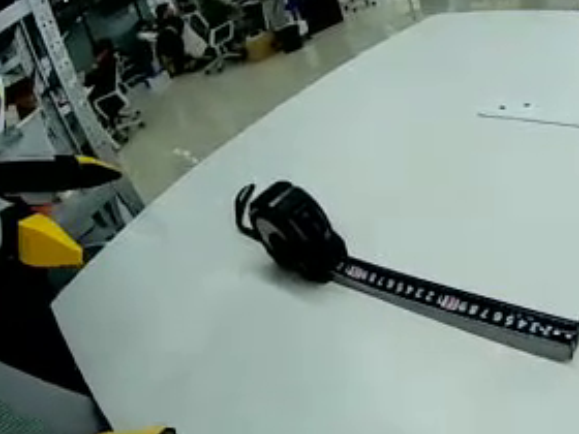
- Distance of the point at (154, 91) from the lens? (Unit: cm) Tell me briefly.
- From where the picture was taken, the point at (154, 91) is about 593.3cm away.
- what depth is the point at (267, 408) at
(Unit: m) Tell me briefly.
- The point at (267, 408) has a depth from the camera of 0.321m.
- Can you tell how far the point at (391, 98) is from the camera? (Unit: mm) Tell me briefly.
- The estimated depth of the point at (391, 98) from the camera is 698mm.
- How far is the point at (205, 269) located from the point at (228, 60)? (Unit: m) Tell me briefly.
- The distance of the point at (205, 269) from the point at (228, 60) is about 5.458m.
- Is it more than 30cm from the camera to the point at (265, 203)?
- yes
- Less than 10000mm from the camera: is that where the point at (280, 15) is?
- yes
